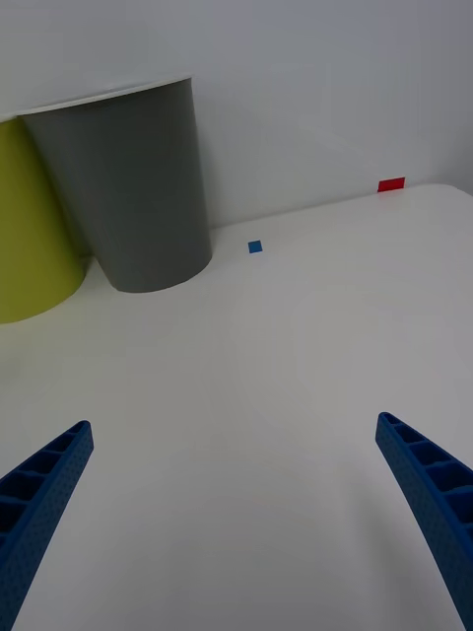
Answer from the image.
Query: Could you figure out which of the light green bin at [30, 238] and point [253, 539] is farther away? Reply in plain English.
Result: Looking at the light green bin at [30, 238] and point [253, 539], the one further back is the light green bin at [30, 238].
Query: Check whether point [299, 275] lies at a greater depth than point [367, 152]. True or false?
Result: false
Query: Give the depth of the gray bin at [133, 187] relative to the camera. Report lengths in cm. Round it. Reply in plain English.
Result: From the viewpoint of this photo, the gray bin at [133, 187] is 45 centimetres away.
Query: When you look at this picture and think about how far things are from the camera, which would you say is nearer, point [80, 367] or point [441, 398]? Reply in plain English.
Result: Between point [80, 367] and point [441, 398], the lens is nearest to point [441, 398].
